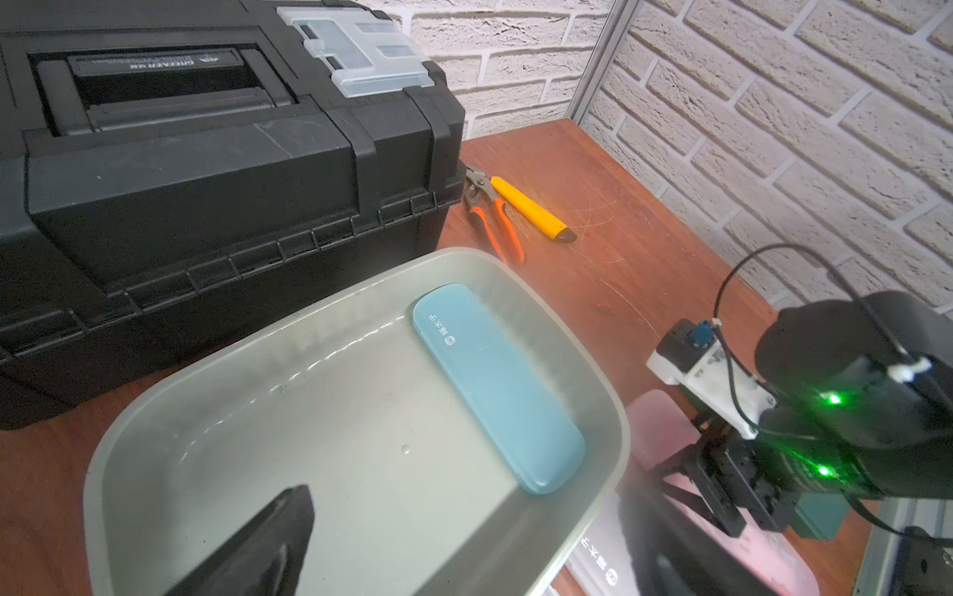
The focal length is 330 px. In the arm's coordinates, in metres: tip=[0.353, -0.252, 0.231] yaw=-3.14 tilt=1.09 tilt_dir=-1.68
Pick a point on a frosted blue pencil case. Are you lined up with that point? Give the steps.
Frosted blue pencil case: pixel (517, 410)
Spot straight below the gripper: (412, 534)
Gap right in the image ≈ 0.091 m
Gap up in the image ≈ 0.096 m
Image right, in the arm's axes = (cos(yaw), sin(yaw)) = (cos(-3.14), sin(-3.14)) = (-1.000, -0.002)
Image up, in the arm's axes = (-sin(yaw), cos(yaw)) = (0.002, -1.000)
Move = gap right · image right + gap up · image up = 0.091 · (-1.000, -0.002) + 0.096 · (0.002, -1.000) = (-0.091, -0.096) m
Goal = tip + move = (0.353, -0.252) + (-0.091, -0.096) = (0.262, -0.348) m
Length of the move = √((-0.091)² + (-0.096)²) = 0.132 m
Lined up (within 0.02 m)? 0.132 ≥ 0.02, so no
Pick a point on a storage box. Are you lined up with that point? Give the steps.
Storage box: pixel (210, 191)
Spot straight below the gripper: (412, 534)
Gap right in the image ≈ -0.150 m
Gap up in the image ≈ 0.157 m
Image right, in the arm's axes = (cos(yaw), sin(yaw)) = (cos(-3.14), sin(-3.14)) = (-1.000, -0.002)
Image up, in the arm's axes = (-sin(yaw), cos(yaw)) = (0.002, -1.000)
Move = gap right · image right + gap up · image up = -0.150 · (-1.000, -0.002) + 0.157 · (0.002, -1.000) = (0.150, -0.157) m
Goal = tip + move = (0.353, -0.252) + (0.150, -0.157) = (0.503, -0.409) m
Length of the move = √(0.150² + (-0.157)²) = 0.217 m
Lined up (within 0.02 m)? 0.217 ≥ 0.02, so no
